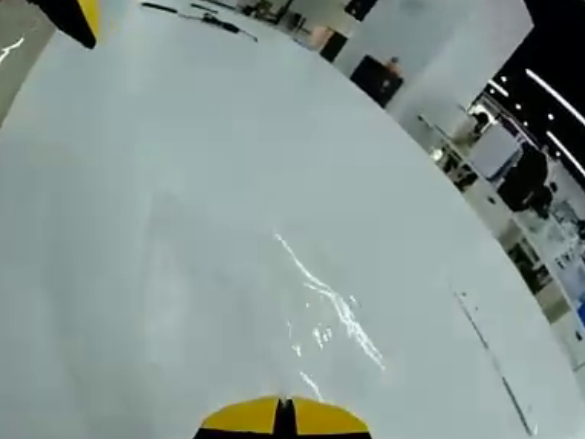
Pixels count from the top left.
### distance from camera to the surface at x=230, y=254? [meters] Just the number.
0.270

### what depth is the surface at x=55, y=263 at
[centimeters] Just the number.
17.3

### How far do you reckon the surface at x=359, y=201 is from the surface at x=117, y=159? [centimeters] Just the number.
34.7

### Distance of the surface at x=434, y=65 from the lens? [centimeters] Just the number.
219.8

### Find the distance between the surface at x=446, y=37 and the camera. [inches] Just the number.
80.5

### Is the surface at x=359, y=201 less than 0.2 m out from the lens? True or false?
False.

